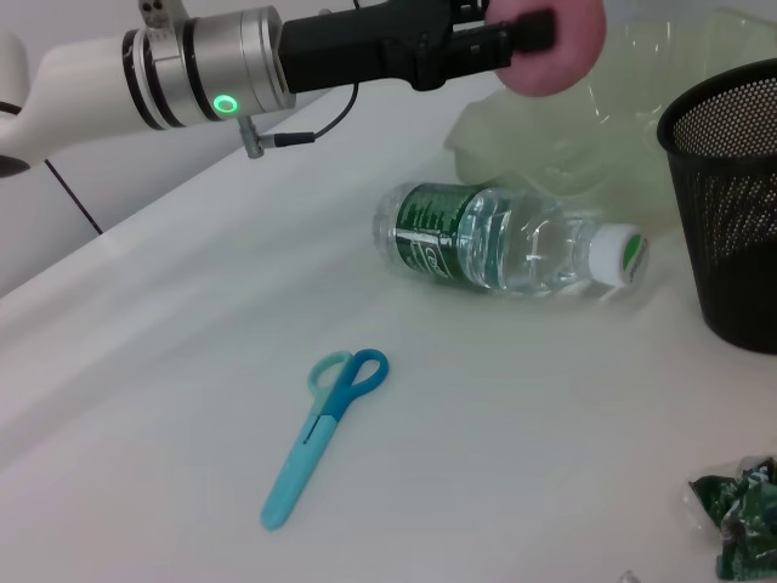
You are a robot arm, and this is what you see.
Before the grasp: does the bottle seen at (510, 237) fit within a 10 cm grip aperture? yes
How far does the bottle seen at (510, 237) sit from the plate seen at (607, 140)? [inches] 7.0 in
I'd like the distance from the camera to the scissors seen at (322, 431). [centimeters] 40.2 cm
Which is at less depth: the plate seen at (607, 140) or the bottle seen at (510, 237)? the bottle
